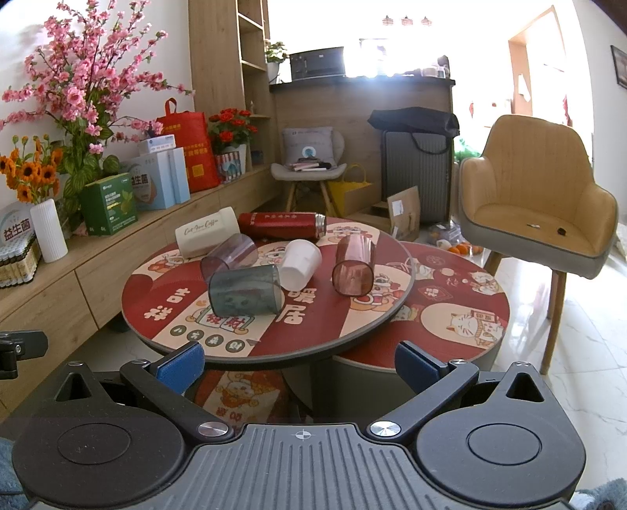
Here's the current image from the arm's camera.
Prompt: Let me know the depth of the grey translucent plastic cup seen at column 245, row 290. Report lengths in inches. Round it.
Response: That's 15 inches.

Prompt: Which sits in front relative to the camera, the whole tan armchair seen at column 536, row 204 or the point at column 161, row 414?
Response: That's the point at column 161, row 414.

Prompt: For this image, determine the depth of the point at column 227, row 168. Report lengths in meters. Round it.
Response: Roughly 1.45 meters.

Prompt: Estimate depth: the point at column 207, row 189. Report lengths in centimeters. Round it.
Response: The depth is 135 centimeters.

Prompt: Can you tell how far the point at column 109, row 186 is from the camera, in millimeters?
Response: 797 millimeters, roughly.

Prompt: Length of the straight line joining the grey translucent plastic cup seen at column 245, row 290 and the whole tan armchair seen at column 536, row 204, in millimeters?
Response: Somewhere around 1084 millimeters.

